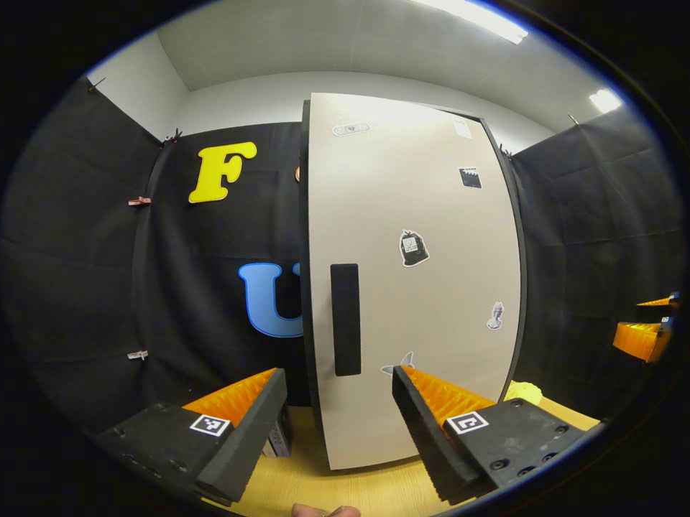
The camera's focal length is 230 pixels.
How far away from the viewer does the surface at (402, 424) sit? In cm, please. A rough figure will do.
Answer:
The camera sees the surface at (402, 424) at a depth of 30cm.
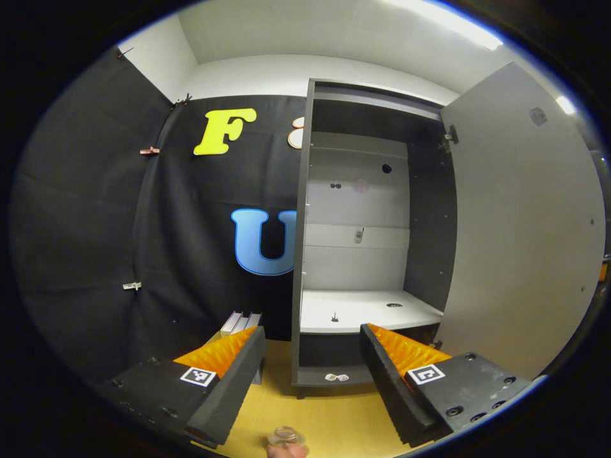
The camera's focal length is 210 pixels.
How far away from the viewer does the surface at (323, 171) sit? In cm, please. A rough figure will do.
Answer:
The camera sees the surface at (323, 171) at a depth of 66cm.
